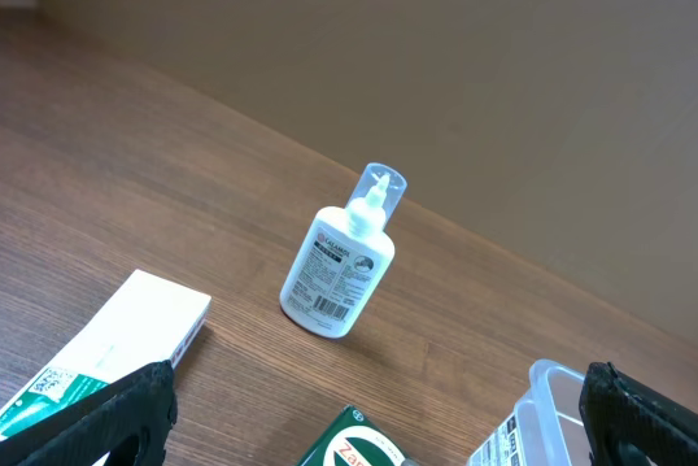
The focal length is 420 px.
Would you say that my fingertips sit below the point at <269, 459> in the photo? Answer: Nope.
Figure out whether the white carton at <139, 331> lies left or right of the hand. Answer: Left, no doubt.
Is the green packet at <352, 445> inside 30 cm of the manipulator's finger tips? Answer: yep
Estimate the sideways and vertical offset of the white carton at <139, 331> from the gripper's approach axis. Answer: The gripper should go 5.4 in left and 3.2 in down.
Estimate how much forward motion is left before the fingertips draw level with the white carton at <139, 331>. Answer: That'd be 4.6 in.
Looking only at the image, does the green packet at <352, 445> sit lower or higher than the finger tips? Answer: In the image, the green packet at <352, 445> appears lower than the finger tips.
